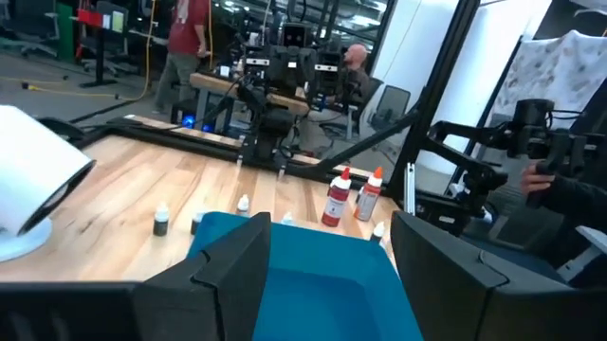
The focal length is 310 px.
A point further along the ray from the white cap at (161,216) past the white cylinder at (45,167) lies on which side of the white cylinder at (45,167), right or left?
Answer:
left
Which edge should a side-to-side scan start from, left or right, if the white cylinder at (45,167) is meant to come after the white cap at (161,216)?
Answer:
right
